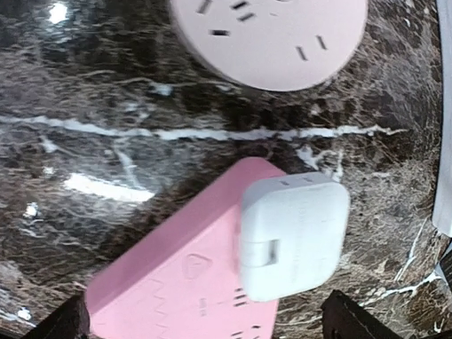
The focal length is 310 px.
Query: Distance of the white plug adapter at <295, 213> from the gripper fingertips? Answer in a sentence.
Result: That's about 6.3 centimeters.
